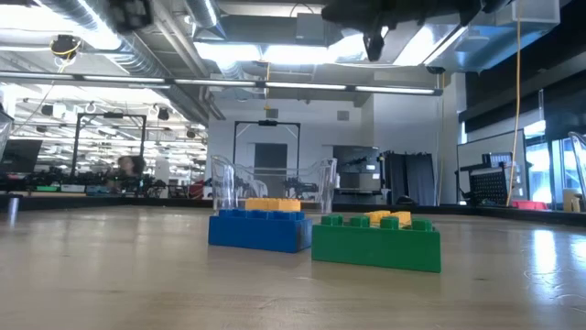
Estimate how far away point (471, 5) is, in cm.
41.2
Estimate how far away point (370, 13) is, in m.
0.409
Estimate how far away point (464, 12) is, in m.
0.429
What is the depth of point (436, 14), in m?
0.428
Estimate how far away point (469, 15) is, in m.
0.420
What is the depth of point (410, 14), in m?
0.419
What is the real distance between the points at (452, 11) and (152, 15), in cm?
42.1
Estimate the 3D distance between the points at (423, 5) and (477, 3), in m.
0.072
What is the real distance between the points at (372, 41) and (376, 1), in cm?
10.4
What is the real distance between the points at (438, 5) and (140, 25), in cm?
40.6
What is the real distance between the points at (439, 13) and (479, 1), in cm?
5.0
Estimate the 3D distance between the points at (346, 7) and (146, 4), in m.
0.270
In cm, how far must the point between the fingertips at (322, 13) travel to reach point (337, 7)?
2.3
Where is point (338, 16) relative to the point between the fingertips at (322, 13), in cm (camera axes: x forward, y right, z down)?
-0.7, 2.1, 0.9
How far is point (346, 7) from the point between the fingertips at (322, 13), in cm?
3.6
